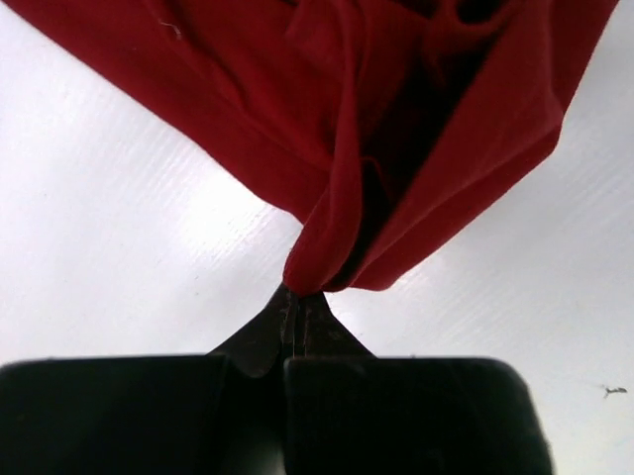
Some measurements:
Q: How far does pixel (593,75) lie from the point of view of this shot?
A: ~179 mm
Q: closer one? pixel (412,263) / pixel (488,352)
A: Pixel (412,263)
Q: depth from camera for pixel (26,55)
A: ~202 mm
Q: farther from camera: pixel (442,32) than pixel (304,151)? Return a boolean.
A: False
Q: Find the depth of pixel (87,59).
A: ~196 mm
